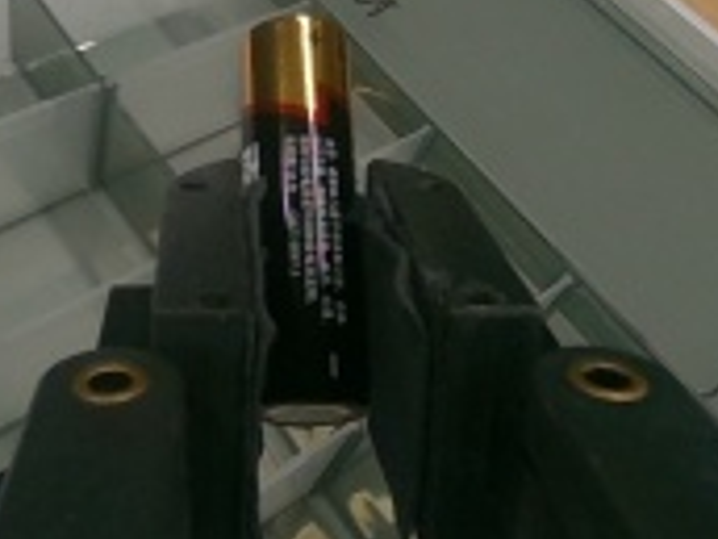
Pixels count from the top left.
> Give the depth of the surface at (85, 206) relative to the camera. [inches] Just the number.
9.2
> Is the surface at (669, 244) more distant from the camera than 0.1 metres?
Yes.
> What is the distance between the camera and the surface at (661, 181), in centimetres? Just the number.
29.1
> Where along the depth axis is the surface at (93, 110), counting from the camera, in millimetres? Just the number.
208
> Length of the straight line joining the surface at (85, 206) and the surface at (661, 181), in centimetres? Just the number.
17.4
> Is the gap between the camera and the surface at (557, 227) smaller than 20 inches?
Yes.
